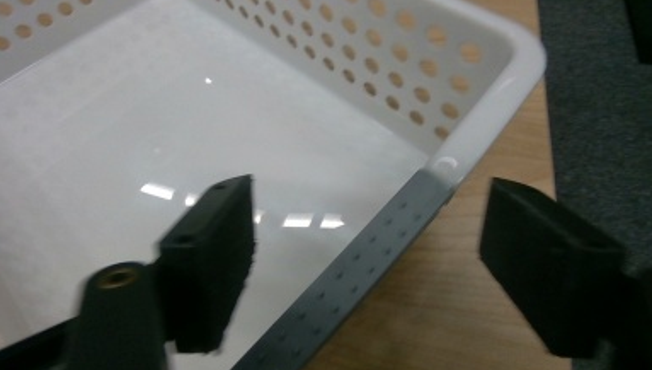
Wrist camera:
**Where along the depth axis is the white basket at (346, 271), counting from the camera, in m? Answer in JSON.**
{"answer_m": 0.090}

**The spot at (576, 72) vs the spot at (566, 222), which is nearer the lens? Answer in JSON.**
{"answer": "spot at (566, 222)"}

**What's the distance to the spot at (281, 98) from the camera position, in m? Answer in JSON.**
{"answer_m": 0.226}

**How far is the spot at (576, 72) to the white basket at (346, 271), in m? Answer in JSON.**
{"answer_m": 1.335}

